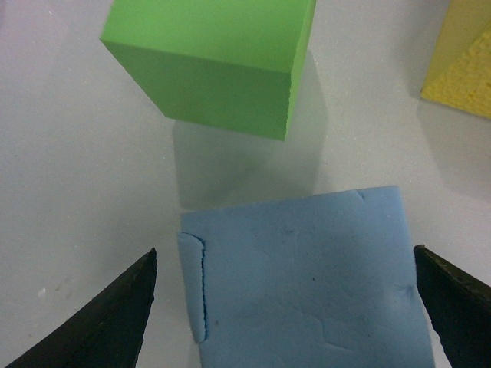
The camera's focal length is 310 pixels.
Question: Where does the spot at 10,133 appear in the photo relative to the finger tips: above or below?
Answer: Above

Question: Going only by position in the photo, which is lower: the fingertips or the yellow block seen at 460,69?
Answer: The fingertips

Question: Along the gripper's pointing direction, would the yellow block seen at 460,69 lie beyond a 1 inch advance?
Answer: Yes

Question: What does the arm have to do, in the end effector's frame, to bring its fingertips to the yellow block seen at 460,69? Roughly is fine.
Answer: Right 3 inches; up 2 inches; forward 2 inches

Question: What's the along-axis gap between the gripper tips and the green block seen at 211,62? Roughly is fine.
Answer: About 1 inch

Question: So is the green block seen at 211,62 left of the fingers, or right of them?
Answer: Left

